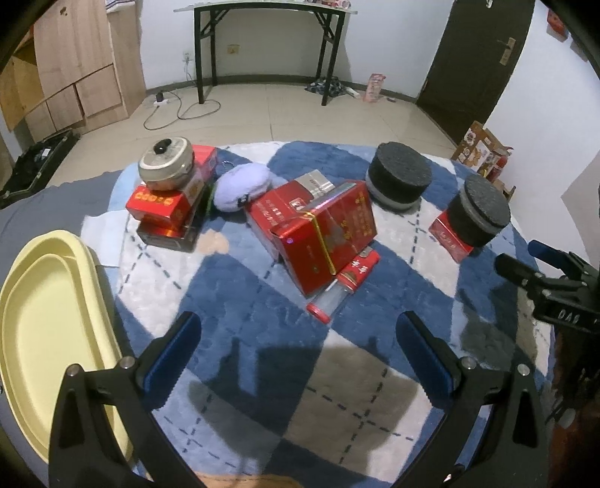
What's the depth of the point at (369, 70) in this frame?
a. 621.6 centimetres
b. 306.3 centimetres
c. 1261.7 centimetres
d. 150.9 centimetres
d
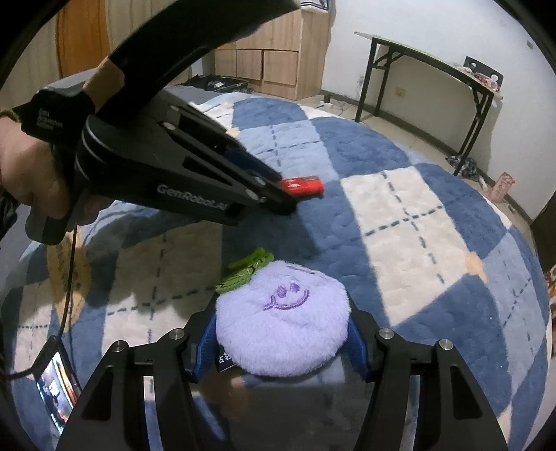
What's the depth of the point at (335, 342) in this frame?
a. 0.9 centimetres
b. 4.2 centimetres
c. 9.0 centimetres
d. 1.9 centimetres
c
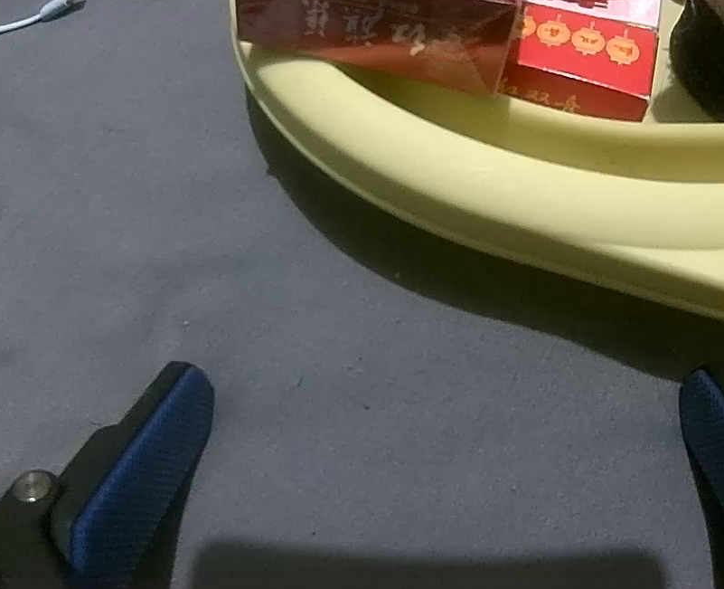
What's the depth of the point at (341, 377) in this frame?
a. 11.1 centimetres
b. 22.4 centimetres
a
